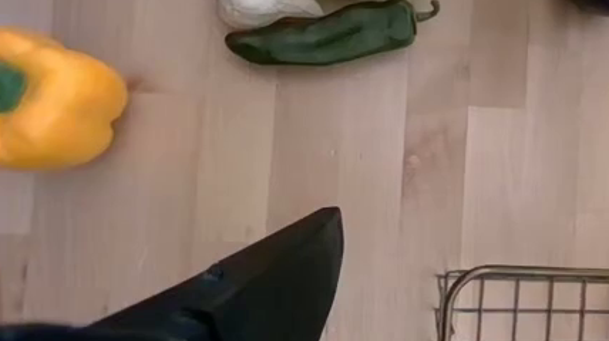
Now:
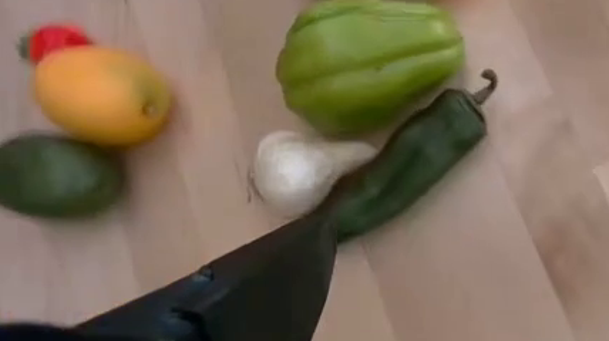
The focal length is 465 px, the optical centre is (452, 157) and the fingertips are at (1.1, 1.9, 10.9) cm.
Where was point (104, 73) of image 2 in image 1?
out of view
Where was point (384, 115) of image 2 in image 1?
out of view
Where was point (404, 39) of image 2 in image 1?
out of view
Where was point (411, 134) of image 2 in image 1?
[359, 14]
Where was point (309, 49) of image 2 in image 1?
out of view
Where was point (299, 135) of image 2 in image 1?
out of view
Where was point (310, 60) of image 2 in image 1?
out of view
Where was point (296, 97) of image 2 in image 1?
out of view
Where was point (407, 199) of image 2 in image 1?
[332, 58]
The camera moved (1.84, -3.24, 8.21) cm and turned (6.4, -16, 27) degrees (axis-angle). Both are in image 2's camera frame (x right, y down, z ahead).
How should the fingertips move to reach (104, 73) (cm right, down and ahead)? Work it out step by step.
Match in image 1: out of view, so can't triangulate
Depth by eye ≈ 26.1 cm
Right of the camera ≈ -19.8 cm
Down from the camera ≈ -4.8 cm
From the fingertips = (right, down, depth) − fingertips = (-19.8, -4.8, 26.1) − (1.1, 1.9, 10.9) = (-20.9, -6.7, 15.2) cm
Is that point where the fingertips would close? no
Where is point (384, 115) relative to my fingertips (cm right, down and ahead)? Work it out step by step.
Match in image 1: out of view, so can't triangulate
Depth by eye ≈ 26.8 cm
Right of the camera = (x − centre x) × depth / focal length = (384 − 452) × 26.8 / 465 = -3.9 cm
Down from the camera = (y − centre y) × depth / focal length = (115 − 157) × 26.8 / 465 = -2.4 cm
From the fingertips = (right, down, depth) − fingertips = (-3.9, -2.4, 26.8) − (1.1, 1.9, 10.9) = (-5.0, -4.3, 15.9) cm
Is that point where the fingertips would close? no
